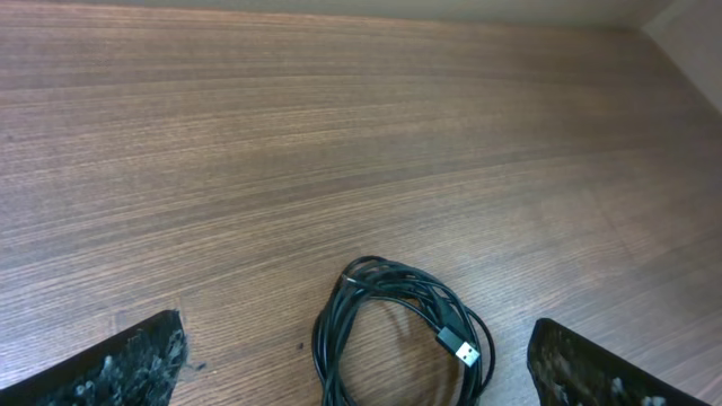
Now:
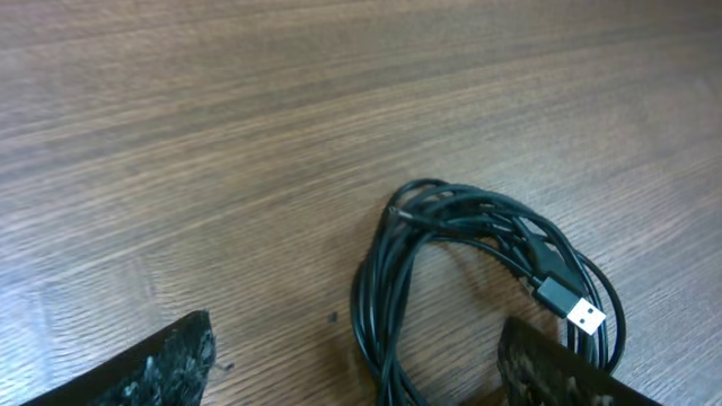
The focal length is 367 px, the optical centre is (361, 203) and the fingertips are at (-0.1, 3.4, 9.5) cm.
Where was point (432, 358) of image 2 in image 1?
[366, 380]
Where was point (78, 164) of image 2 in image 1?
[145, 235]
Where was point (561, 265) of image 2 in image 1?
[457, 319]
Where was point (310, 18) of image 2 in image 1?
[302, 141]
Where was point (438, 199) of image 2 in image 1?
[378, 270]
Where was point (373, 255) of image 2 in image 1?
[329, 306]
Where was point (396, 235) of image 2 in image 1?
[346, 293]
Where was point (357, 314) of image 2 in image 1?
[315, 344]
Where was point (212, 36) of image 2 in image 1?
[236, 152]
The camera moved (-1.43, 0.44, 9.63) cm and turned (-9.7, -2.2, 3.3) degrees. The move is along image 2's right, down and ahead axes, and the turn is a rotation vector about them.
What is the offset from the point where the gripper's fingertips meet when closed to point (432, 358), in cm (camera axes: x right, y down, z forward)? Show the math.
Same point in image 1: (366, 380)
Lens distortion: small
With the camera's turn undone = (366, 380) rotated by (9.7, 2.2, -3.3) degrees = (387, 308)
Parallax in y = 308 − 358 = -50 px
Pixels from centre = 308 − 203 = 105 px
Depth = (focal length × move down − pixels from centre × move ahead) / parallax = (367 × 0.44 − 105 × 9.63) / (-50) = (161.48 − 1011.15) / (-50) = -849.67 / (-50) = 17.0 cm
Right of the camera = (x − centre x) × depth / focal length = (432 − 361) × 17.0 / 367 = 3.3 cm
Down from the camera = (y − centre y) × depth / focal length = (358 − 203) × 17.0 / 367 = 7.2 cm
Offset = (right, down, depth) − fingertips = (3.3, 7.2, 17.0) − (-0.1, 3.4, 9.5) = (3.4, 3.8, 7.5) cm
If I closed now, would that point be between the fingertips? no
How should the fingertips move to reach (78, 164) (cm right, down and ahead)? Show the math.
Same point in image 1: (145, 235)
Lens distortion: small
With the camera's turn undone = (145, 235) rotated by (9.7, 2.2, -3.3) degrees = (165, 184)
Parallax in x = 165 − 78 = 87 px
Pixels from centre = 165 − 361 = -196 px
Depth = (focal length × move right − pixels from centre × move ahead) / parallax = (367 × (-1.43) − (-196) × 9.63) / 87 = (-524.81 − (-1887.48)) / 87 = 1362.67 / 87 = 15.7 cm
Right of the camera ≈ -12.3 cm
Down from the camera ≈ -1.7 cm
Offset = (right, down, depth) − fingertips = (-12.3, -1.7, 15.7) − (-0.1, 3.4, 9.5) = (-12.2, -5.1, 6.2) cm
If I closed now, would that point be between the fingertips? no
